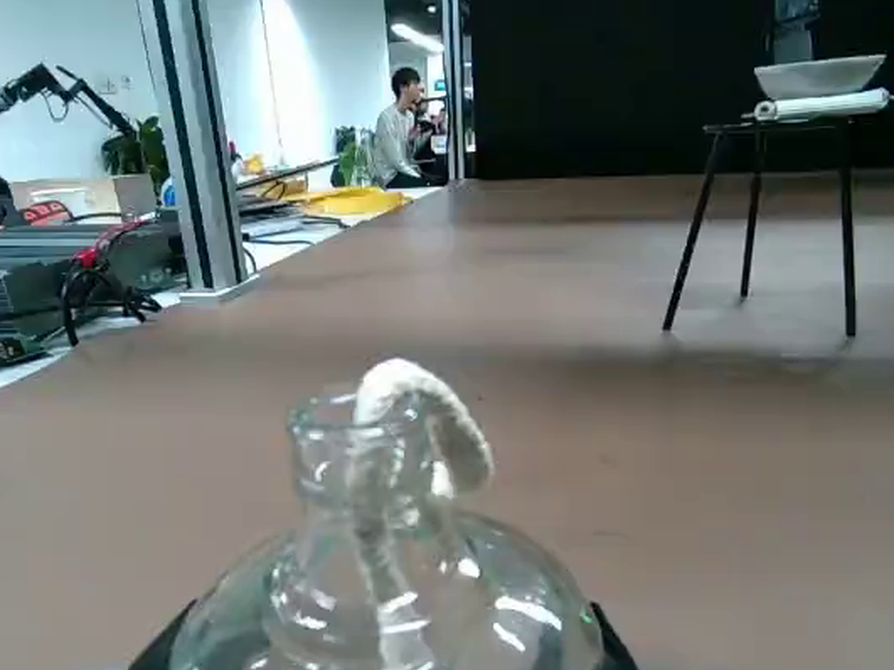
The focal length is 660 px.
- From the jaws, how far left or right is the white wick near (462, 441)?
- 1.4 cm right
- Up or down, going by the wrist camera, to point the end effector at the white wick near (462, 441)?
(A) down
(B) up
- (B)
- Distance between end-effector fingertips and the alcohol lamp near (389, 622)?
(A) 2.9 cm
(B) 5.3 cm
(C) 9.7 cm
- (B)
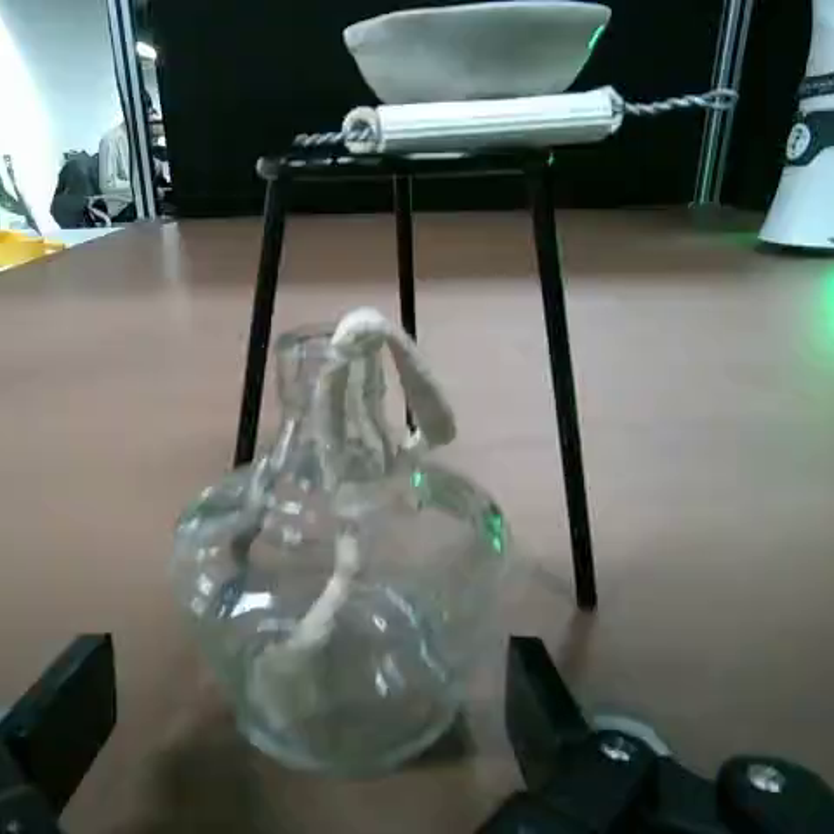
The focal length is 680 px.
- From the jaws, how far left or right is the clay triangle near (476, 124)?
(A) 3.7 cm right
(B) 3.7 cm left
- (A)
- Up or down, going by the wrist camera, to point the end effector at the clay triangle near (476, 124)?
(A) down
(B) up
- (B)
